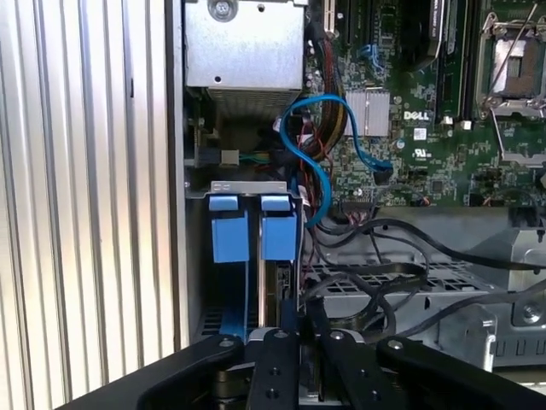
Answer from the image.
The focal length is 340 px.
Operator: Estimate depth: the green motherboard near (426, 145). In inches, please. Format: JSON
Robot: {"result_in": 13.4}
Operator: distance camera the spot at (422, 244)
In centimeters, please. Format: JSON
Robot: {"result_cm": 36.2}
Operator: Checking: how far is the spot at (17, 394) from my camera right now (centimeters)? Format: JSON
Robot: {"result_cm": 34.0}
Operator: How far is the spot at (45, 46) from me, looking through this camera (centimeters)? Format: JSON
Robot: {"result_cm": 30.9}
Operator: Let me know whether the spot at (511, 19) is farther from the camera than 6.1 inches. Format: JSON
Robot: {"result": true}
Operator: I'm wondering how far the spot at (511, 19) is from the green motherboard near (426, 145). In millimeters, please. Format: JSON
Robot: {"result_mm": 146}
